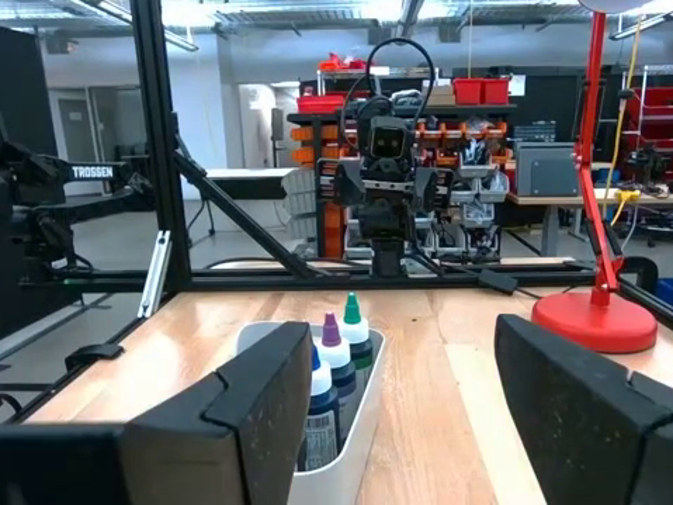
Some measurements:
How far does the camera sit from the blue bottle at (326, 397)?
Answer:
I'd say 30.6 cm.
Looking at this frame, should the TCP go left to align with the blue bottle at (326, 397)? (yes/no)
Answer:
yes
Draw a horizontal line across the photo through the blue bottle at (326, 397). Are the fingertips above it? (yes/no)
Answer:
Yes.
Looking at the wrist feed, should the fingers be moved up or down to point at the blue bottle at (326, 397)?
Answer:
Camera frame says down.
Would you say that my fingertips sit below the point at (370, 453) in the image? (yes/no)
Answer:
No.
